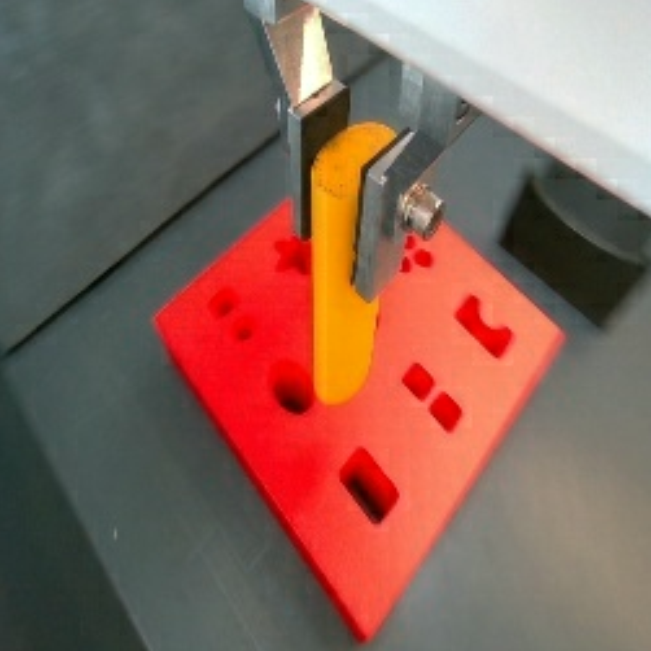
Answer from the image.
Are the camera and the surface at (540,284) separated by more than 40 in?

No.

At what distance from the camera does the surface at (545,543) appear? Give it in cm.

30.2 cm.

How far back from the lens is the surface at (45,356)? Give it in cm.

35.2 cm.

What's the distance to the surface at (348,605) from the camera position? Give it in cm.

23.7 cm.

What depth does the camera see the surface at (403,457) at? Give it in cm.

27.4 cm.

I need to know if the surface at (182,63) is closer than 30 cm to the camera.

No.

